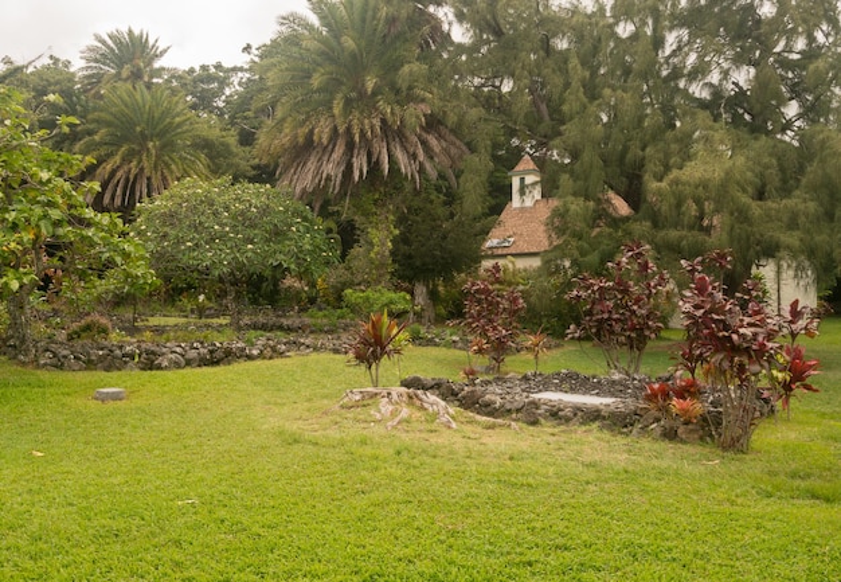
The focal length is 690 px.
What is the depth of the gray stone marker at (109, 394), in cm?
793.4
